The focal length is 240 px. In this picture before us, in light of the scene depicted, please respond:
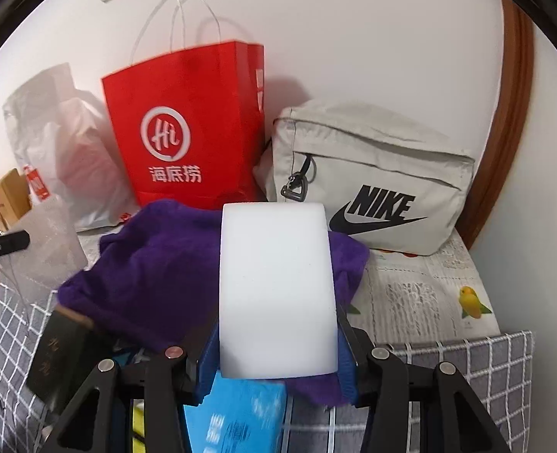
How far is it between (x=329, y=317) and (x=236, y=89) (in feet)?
0.873

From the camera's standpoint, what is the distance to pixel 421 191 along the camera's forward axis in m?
0.287

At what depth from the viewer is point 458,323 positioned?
23.4 cm

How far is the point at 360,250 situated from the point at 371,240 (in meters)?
0.041

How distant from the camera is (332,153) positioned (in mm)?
291

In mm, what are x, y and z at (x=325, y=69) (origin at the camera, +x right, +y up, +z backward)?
(80, 274, -339)

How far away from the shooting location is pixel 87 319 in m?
0.177

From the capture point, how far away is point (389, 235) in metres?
0.313

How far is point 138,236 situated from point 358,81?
0.455 m

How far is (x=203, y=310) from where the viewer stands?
0.256 m

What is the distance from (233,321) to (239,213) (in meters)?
0.051

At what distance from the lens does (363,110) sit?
1.006ft

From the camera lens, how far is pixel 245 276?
100 mm

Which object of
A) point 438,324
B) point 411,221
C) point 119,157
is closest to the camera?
point 438,324

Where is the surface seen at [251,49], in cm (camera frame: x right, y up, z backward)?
(-3.5, 24.1, -25.4)

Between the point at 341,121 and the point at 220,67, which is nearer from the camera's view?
the point at 220,67

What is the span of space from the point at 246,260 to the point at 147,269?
0.261 m

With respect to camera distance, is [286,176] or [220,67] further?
[286,176]

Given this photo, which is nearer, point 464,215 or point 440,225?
point 440,225

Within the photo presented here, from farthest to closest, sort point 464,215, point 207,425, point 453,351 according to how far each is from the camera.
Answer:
1. point 464,215
2. point 453,351
3. point 207,425

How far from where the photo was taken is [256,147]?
1.150 ft

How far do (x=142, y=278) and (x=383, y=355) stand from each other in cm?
31.3

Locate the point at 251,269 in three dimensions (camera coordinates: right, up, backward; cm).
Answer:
(-1.2, -1.9, -10.2)
